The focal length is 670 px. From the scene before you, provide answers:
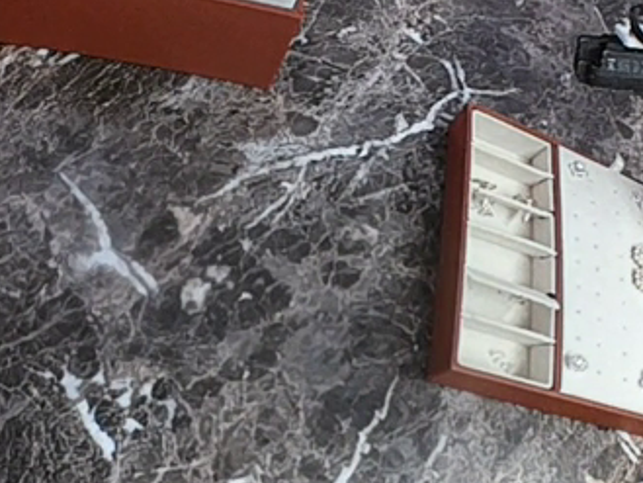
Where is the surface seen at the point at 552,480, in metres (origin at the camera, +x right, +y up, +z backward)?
(0.116, -0.117, -0.306)

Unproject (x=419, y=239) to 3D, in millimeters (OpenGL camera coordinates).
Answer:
(50, 1, -339)

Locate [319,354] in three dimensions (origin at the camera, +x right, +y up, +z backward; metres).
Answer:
(-0.001, -0.050, -0.294)

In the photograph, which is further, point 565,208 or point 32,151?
point 565,208

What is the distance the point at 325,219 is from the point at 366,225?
0.021 metres

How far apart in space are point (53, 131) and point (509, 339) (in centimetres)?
23.5

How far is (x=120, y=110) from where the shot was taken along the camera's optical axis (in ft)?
1.028

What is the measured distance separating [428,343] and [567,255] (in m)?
0.092

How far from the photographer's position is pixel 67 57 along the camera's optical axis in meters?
0.316

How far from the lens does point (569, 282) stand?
1.088ft

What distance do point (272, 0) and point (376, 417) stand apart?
19.3 centimetres

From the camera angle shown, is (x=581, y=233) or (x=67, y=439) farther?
(x=581, y=233)

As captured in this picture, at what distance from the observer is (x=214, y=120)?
12.94 inches

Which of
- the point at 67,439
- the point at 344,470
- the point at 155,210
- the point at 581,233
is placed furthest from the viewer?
the point at 581,233

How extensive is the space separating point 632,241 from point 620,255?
16 mm

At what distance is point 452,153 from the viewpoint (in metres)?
0.360

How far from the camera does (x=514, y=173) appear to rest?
13.87 inches

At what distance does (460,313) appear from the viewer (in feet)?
0.979

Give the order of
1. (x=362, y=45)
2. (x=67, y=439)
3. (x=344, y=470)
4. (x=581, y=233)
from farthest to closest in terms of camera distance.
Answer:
(x=362, y=45), (x=581, y=233), (x=344, y=470), (x=67, y=439)

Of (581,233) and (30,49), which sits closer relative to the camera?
(30,49)

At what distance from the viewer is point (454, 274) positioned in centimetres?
31.3

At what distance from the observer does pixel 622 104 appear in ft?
1.501
